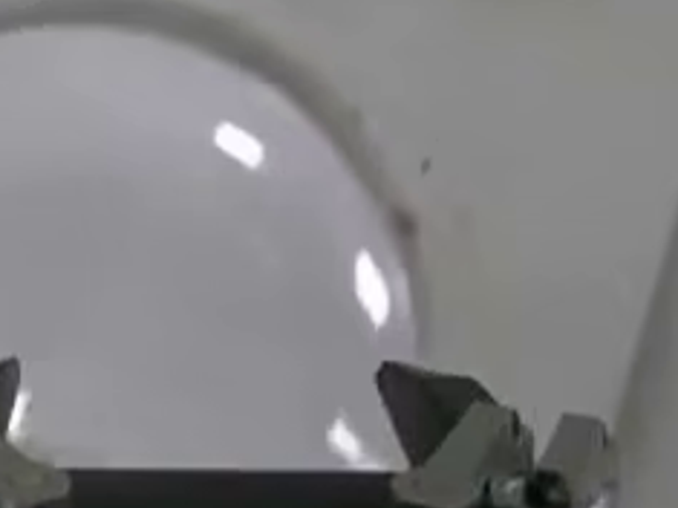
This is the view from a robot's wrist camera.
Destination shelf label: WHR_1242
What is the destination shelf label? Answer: WHR_1242
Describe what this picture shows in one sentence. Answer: A blurry close-up shows a shiny, round, white or pale grey dish-like object on a light surface, with dark gripper fingers at the bottom edge.
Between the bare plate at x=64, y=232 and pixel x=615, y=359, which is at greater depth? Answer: pixel x=615, y=359
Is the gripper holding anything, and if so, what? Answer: Nothing that can be clearly seen
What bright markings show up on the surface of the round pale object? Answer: White light reflections
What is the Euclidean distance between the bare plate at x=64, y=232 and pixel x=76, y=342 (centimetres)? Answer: approximately 5cm
